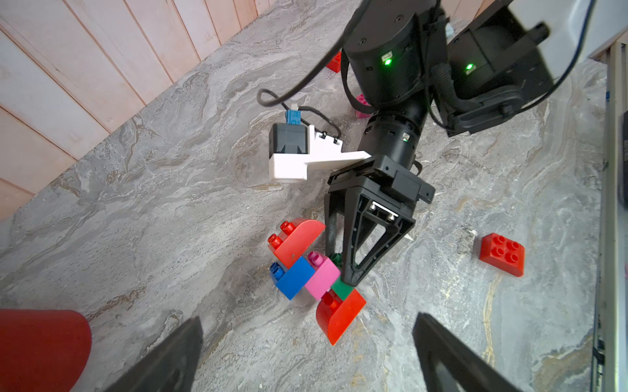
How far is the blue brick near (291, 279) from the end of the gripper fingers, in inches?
3.2 in

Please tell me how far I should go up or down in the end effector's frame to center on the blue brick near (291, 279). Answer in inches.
1.7 in down

